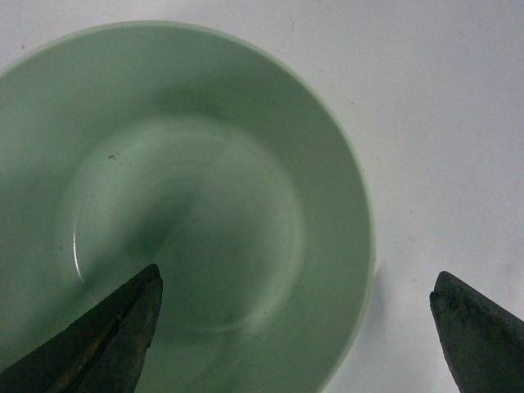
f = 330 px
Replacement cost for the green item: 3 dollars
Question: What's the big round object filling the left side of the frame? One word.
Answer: Bowl

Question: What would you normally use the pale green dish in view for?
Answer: holding or serving food

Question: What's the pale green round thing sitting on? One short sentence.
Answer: It's sitting on a plain whitish surface.

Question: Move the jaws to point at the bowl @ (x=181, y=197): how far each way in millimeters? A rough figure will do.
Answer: Left: 44 millimeters, then up: 7 millimeters.

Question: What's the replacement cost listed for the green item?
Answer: 3 dollars

